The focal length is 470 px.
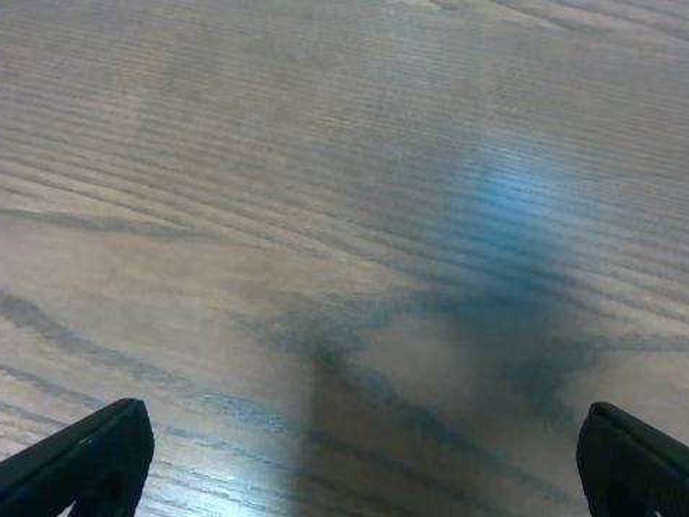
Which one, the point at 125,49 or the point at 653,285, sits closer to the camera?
the point at 653,285

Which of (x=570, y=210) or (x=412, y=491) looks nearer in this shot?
(x=412, y=491)

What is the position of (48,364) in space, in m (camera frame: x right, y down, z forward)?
(-0.127, 0.045, 0.204)

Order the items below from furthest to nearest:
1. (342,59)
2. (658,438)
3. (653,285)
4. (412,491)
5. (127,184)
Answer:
(342,59)
(127,184)
(653,285)
(412,491)
(658,438)

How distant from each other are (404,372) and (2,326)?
17.9 cm

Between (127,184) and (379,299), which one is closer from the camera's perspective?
(379,299)

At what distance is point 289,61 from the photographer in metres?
0.269

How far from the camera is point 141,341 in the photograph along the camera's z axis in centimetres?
20.6

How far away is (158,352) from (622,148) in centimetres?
24.7

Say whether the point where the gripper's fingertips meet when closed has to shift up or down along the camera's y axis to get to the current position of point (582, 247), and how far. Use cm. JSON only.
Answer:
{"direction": "up", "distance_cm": 3.9}

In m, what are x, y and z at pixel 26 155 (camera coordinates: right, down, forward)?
(-0.166, -0.054, 0.248)

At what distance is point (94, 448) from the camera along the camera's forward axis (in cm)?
7.8

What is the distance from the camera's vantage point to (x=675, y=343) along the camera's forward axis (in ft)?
0.639

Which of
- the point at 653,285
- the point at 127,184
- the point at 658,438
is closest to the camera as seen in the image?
the point at 658,438

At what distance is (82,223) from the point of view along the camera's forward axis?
23.1 centimetres

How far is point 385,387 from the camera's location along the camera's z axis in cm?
19.4

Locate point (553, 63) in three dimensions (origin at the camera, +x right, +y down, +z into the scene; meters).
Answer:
(0.120, -0.111, 0.261)

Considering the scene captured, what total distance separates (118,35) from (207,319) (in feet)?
0.630

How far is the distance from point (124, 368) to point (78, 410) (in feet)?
0.077

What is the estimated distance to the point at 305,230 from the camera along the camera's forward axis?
22.4 centimetres

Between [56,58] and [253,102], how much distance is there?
12.4cm

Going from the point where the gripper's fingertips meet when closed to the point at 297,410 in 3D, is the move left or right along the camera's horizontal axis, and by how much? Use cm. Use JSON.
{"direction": "left", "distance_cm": 2.2}

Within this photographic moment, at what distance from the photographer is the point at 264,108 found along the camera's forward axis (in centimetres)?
25.5

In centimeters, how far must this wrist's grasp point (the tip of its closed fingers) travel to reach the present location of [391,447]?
9.9

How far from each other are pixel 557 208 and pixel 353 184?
0.330ft

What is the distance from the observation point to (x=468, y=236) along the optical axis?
219mm

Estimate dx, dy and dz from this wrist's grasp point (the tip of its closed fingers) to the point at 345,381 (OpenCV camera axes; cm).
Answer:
(-0.2, 1.8, 10.0)
